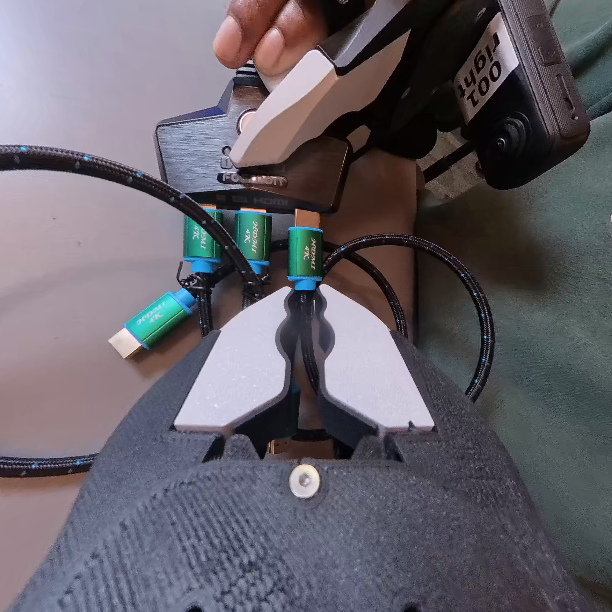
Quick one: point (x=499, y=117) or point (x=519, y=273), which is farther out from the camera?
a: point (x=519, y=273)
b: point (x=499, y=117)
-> a
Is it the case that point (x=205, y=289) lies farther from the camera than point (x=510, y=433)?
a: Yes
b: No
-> b
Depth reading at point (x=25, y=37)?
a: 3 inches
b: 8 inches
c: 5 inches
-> c
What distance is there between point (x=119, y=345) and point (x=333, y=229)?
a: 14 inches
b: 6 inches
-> b
